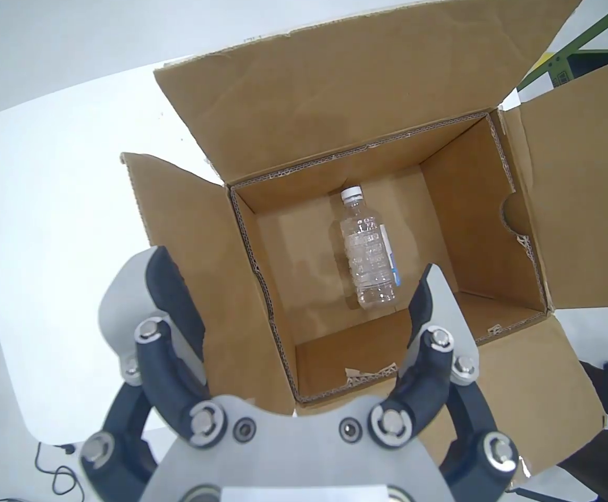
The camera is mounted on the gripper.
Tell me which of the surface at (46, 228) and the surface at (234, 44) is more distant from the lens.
surface at (46, 228)

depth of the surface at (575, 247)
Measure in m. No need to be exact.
0.24

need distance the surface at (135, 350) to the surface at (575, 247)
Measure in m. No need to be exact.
0.38

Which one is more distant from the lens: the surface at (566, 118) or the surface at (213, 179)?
surface at (213, 179)

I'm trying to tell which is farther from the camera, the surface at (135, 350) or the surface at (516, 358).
surface at (516, 358)

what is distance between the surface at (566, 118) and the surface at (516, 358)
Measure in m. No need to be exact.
0.25

